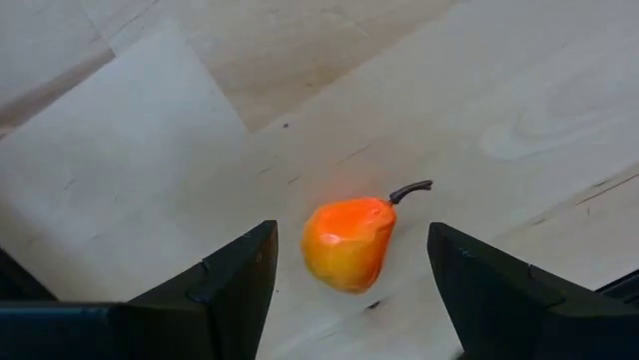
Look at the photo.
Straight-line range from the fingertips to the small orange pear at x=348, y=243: 0.9 cm.
